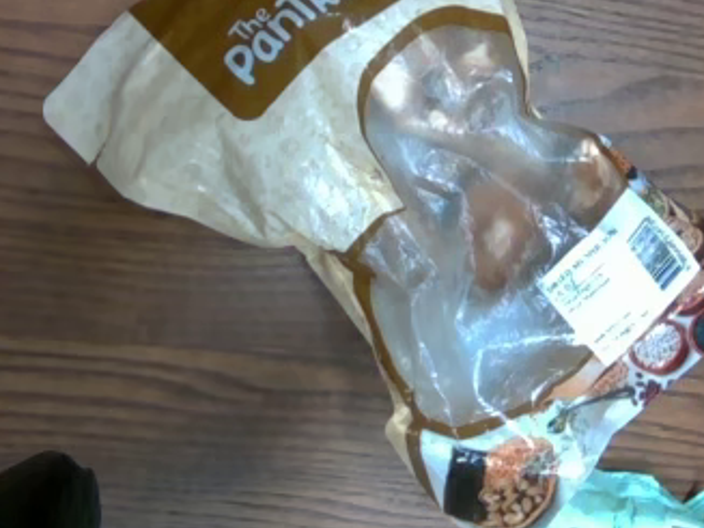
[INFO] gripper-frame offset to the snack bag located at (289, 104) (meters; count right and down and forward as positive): (-0.038, -0.021, +0.126)
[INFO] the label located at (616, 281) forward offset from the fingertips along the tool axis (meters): 0.133
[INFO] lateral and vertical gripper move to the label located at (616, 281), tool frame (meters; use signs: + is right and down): (+0.065, +0.040)
